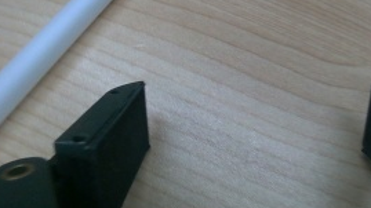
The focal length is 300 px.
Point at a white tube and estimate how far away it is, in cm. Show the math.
Location: (28, 65)
Endpoints: (9, 62), (34, 85)
Size in pixels = √((34 − 9)² + (85 − 62)²) = 34 px
Actual size ≈ 1.2 cm
Distance = focal length × actual size ÷ size in pixels = 300 × 1.2 ÷ 34 = 10.6 cm
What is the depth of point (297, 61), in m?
0.12
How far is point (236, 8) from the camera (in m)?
0.13
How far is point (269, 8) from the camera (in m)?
0.13
